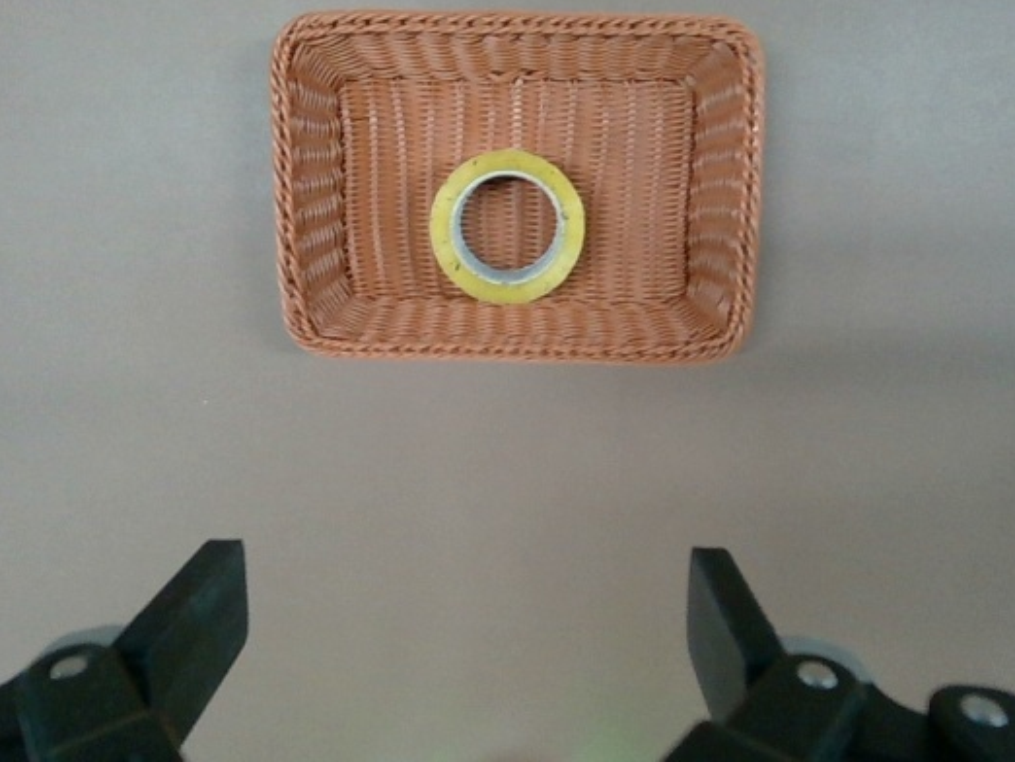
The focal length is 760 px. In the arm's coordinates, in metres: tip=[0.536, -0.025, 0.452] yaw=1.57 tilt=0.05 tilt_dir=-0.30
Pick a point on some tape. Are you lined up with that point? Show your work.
Tape: pixel (506, 286)
Spot straight below the gripper: (511, 307)
Offset right in the image ≈ -0.002 m
Offset up in the image ≈ 0.022 m
Image right, in the arm's axes = (cos(yaw), sin(yaw)) = (cos(1.57), sin(1.57)) = (0.001, 1.000)
Image up, in the arm's axes = (-sin(yaw), cos(yaw)) = (-1.000, 0.001)
Move = offset right × image right + offset up × image up = -0.002 × (0.001, 1.000) + 0.022 × (-1.000, 0.001) = (-0.022, -0.002) m
Goal = tip + move = (0.536, -0.025) + (-0.022, -0.002) = (0.514, -0.027) m
Distance to move = √((-0.022)² + (-0.002)²) = 0.022 m
Lined up (within 0.02 m)? 0.022 ≥ 0.02, so no
